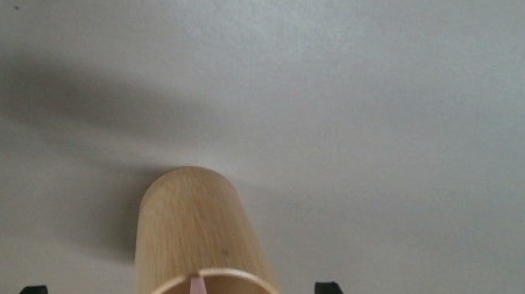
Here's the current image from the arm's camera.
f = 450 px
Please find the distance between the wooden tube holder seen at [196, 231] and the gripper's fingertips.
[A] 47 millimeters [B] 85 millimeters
[B]
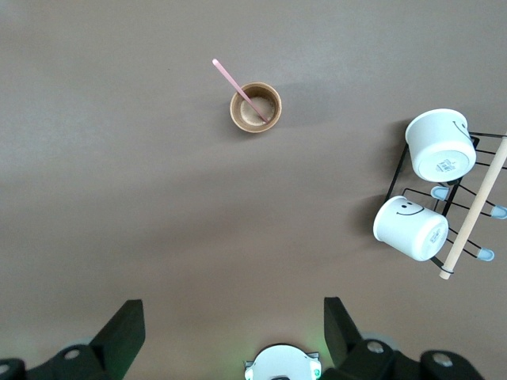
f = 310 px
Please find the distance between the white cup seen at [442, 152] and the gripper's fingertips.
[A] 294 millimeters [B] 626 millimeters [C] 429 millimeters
[C]
